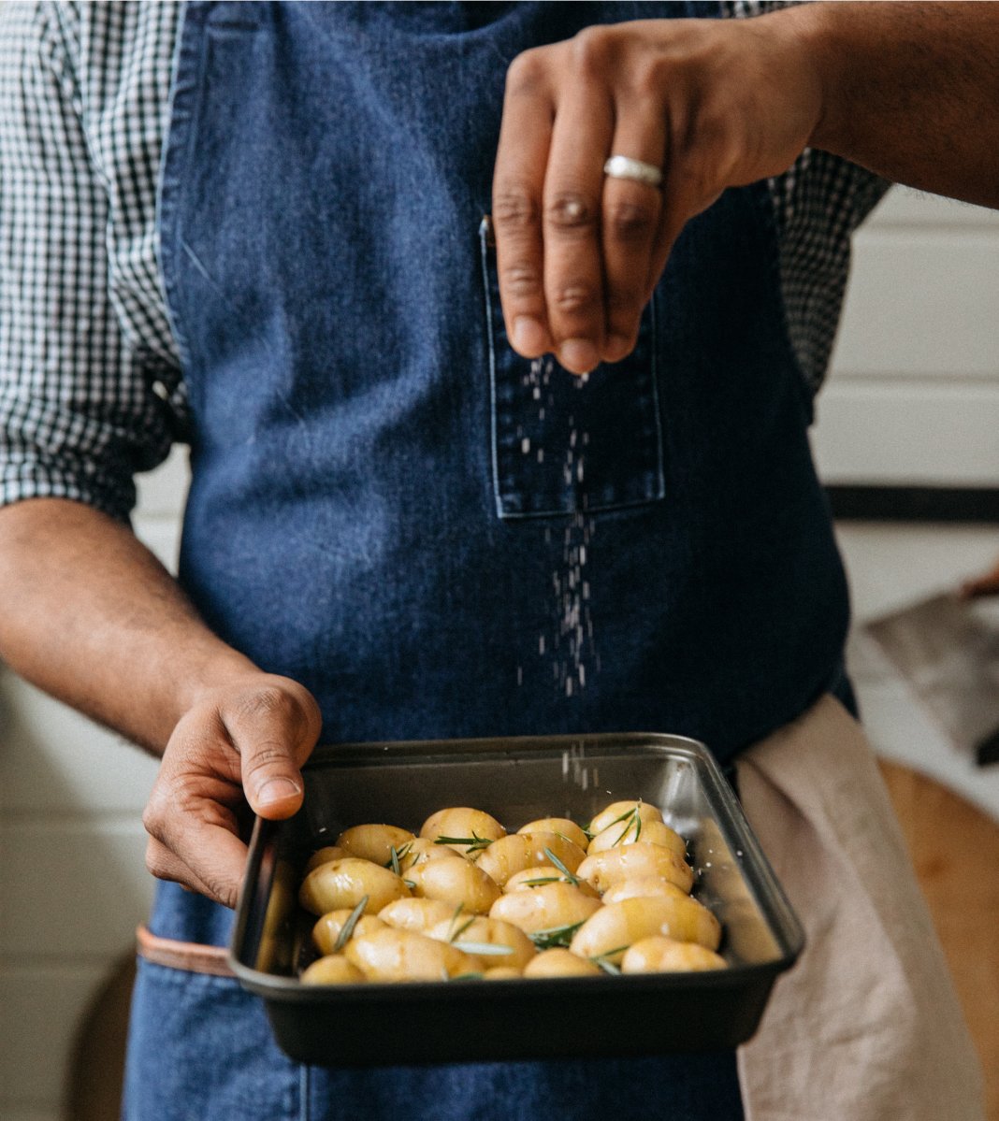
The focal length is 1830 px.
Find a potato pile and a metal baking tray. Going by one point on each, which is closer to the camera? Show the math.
Potato pile: pixel (507, 899), depth ≈ 80.9 cm
Metal baking tray: pixel (513, 1002), depth ≈ 69.5 cm
Compare the depths: 69.5 < 80.9
Closer: metal baking tray
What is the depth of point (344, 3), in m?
1.06
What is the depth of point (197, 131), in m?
1.07
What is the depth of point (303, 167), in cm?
105.8
